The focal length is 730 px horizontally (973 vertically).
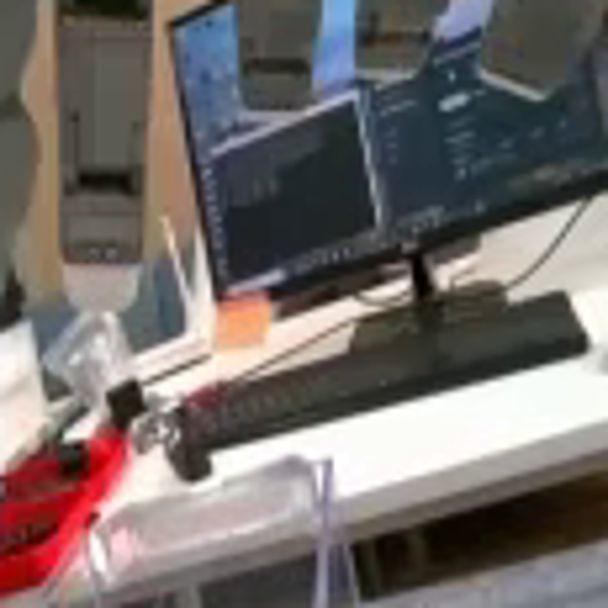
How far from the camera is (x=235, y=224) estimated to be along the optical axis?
988mm

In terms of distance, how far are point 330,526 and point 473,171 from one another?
737mm

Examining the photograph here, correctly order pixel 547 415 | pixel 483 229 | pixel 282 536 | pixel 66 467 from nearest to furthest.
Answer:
pixel 282 536, pixel 547 415, pixel 66 467, pixel 483 229

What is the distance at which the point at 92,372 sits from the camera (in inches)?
40.48

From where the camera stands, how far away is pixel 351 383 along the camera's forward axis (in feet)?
2.605

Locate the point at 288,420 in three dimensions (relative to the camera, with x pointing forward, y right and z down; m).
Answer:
(0.776, -0.018, 0.094)

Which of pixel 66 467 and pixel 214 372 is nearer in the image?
pixel 66 467

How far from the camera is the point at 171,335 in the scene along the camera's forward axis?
2522 mm

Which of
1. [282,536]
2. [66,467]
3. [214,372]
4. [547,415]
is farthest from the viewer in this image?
[214,372]

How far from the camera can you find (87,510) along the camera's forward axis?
70.1 cm

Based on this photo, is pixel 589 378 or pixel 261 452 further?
pixel 261 452

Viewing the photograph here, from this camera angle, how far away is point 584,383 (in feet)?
2.130

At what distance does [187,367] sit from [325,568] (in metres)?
1.073

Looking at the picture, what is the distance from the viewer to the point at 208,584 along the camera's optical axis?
278 millimetres

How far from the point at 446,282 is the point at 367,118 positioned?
261 millimetres

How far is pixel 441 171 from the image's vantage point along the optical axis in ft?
3.045

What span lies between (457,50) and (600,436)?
466 millimetres

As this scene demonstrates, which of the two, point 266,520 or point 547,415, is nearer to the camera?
point 266,520

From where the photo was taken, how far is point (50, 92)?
2736 mm

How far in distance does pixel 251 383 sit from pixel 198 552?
2.119 ft

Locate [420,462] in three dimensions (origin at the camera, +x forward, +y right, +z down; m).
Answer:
(0.604, 0.094, 0.099)

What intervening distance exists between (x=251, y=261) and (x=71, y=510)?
38.2cm

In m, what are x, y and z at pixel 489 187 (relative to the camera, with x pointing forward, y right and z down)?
(0.915, 0.224, -0.107)
